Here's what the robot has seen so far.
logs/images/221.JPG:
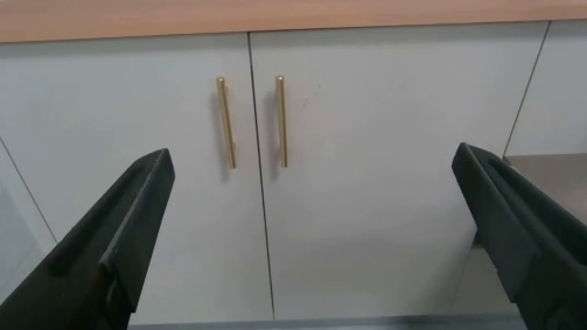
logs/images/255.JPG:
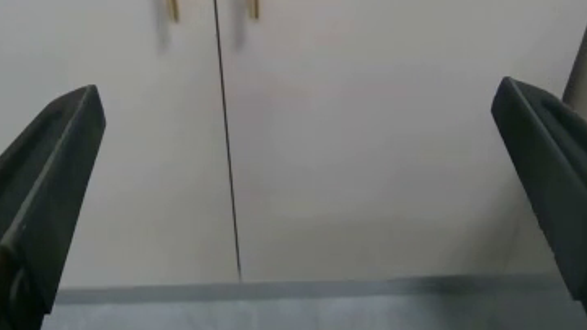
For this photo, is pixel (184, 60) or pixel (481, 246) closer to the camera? pixel (184, 60)
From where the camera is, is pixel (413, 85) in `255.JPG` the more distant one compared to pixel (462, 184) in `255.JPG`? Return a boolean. false
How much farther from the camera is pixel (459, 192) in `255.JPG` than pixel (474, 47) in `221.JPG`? 212 mm
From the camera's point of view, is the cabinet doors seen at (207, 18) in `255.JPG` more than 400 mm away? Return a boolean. true
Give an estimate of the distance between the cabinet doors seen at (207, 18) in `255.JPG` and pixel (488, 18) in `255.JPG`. 299 mm
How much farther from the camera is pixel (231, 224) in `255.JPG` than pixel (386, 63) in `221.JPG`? 218 mm
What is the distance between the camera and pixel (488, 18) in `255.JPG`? 570 mm
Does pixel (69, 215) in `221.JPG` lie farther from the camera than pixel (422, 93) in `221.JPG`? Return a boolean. true
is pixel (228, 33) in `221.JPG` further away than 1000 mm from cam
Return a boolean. false
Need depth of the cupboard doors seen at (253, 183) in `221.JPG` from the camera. 645 mm
